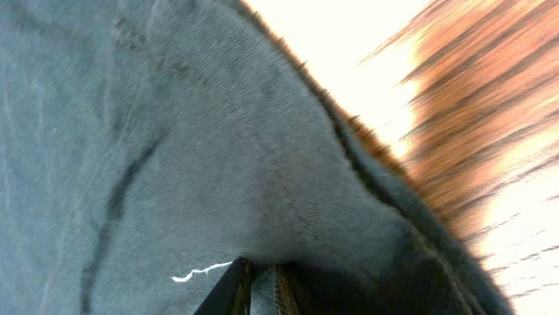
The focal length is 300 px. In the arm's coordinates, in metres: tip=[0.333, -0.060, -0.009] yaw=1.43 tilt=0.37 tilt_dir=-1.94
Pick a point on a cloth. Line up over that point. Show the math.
Cloth: at (166, 161)
Spot straight below the gripper: (262, 275)
Error right in the image ≈ -0.031 m
Error up in the image ≈ 0.035 m
Image right, in the arm's axes = (cos(yaw), sin(yaw)) = (cos(1.43), sin(1.43)) = (0.140, 0.990)
Image up, in the arm's axes = (-sin(yaw), cos(yaw)) = (-0.990, 0.140)
Move = error right × image right + error up × image up = -0.031 × (0.140, 0.990) + 0.035 × (-0.990, 0.140) = (-0.039, -0.026) m
Target = tip + move = (0.333, -0.060) + (-0.039, -0.026) = (0.294, -0.086) m
Distance to move = √((-0.039)² + (-0.026)²) = 0.047 m
Lined up before the move (within 0.02 m)? 0.047 ≥ 0.02, so no
